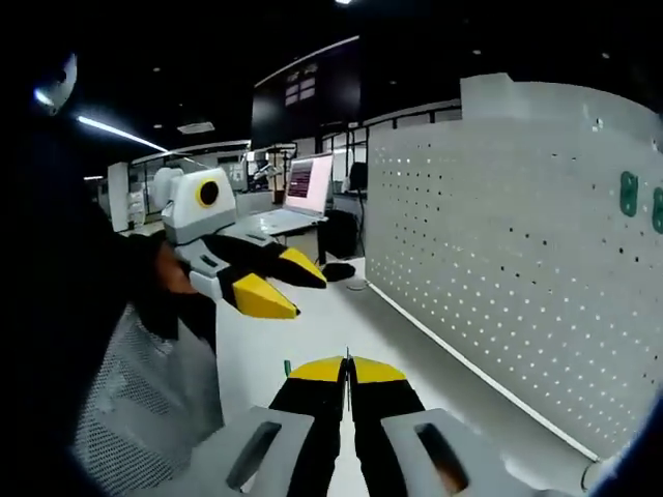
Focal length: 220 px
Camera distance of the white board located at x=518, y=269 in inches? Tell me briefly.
I'd estimate 8.1 inches.
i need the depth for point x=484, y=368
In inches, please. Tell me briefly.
Looks like 10.1 inches.
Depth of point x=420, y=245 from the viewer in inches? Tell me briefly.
I'd say 14.6 inches.
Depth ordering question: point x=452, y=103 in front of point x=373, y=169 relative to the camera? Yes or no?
No.
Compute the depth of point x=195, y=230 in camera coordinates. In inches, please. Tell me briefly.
It's 6.7 inches away.
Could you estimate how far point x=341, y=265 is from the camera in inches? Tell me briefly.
Its depth is about 25.2 inches.
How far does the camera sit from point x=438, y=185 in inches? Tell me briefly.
Maybe 12.2 inches.
